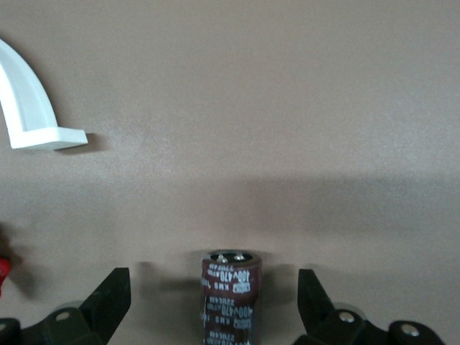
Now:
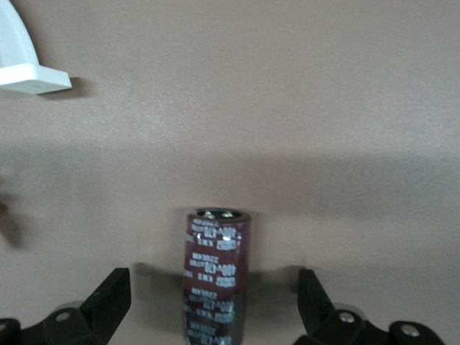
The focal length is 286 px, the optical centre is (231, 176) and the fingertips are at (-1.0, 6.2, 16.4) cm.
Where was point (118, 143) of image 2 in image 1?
[132, 192]
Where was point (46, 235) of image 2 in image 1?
[60, 283]
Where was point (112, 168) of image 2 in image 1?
[126, 215]
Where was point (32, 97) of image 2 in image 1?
[49, 152]
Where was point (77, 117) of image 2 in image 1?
[92, 169]
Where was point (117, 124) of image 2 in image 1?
[130, 175]
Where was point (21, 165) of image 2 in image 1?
[37, 217]
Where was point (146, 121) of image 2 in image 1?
[158, 171]
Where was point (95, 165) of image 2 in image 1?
[109, 213]
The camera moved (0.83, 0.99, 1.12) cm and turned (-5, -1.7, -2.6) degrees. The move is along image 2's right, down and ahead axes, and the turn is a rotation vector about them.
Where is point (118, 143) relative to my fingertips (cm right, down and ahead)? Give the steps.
Same point in image 1: (132, 192)
Lens distortion: small
Corrected for the turn = (132, 192) rotated by (5, 1.7, 2.6) degrees = (141, 163)
Shift in x = 141 - 118 = 23 px
Pixels from centre = 141 - 231 = -90 px
Depth = (focal length * move right - pixels from centre * move ahead) / shift = (286 * 0.83 - (-90) * 1.12) / 23 = (237.38 - (-100.8)) / 23 = 338.18 / 23 = 14.7 cm
Right of the camera = (x - centre x) * depth / focal length = (118 - 231) * 14.7 / 286 = -5.8 cm
Down from the camera = (y - centre y) * depth / focal length = (143 - 176) * 14.7 / 286 = -1.7 cm
Offset = (right, down, depth) - fingertips = (-5.8, -1.7, 14.7) - (-1.0, 6.2, 16.4) = (-4.8, -7.9, -1.7) cm
Between the fingers? no
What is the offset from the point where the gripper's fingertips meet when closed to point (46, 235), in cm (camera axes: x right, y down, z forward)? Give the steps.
Same point in image 1: (60, 283)
Lens distortion: small
Corrected for the turn = (60, 283) rotated by (5, 1.7, 2.6) degrees = (72, 247)
Shift in x = 72 - 46 = 26 px
Pixels from centre = 72 - 231 = -159 px
Depth = (focal length * move right - pixels from centre * move ahead) / shift = (286 * 0.83 - (-159) * 1.12) / 26 = (237.38 - (-178.08)) / 26 = 415.46 / 26 = 16.0 cm
Right of the camera: about -10.5 cm
Down from the camera: about 3.3 cm
Offset = (right, down, depth) - fingertips = (-10.5, 3.3, 16.0) - (-1.0, 6.2, 16.4) = (-9.5, -2.9, -0.4) cm
Between the fingers? no
